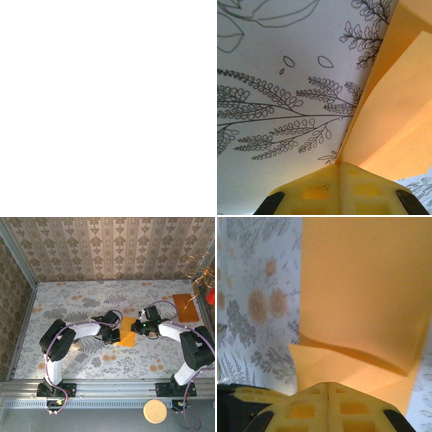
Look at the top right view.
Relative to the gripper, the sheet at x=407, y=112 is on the right.
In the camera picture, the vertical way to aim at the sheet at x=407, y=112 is up.
